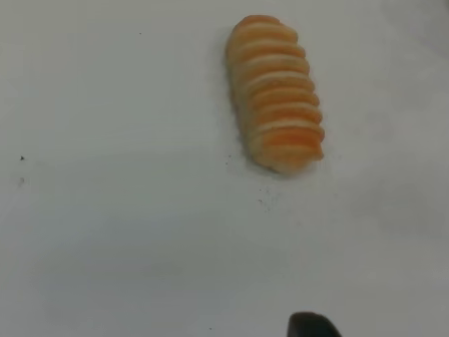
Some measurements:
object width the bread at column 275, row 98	64 mm.
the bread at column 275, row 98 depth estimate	481 mm.
